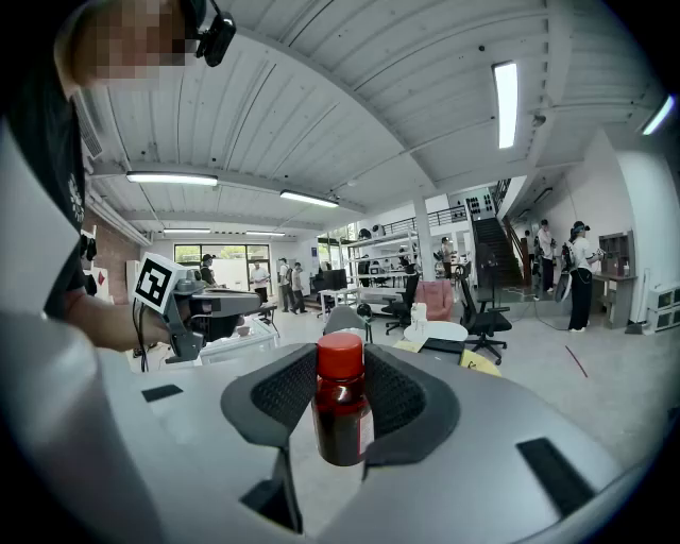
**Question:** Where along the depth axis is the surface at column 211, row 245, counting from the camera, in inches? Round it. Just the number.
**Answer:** 176

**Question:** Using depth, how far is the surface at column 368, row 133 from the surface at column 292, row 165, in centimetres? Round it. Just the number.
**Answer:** 121

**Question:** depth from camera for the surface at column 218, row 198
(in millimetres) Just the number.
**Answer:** 2675

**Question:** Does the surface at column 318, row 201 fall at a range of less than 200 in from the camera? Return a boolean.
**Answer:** True

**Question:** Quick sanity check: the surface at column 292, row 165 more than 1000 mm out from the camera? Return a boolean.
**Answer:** True

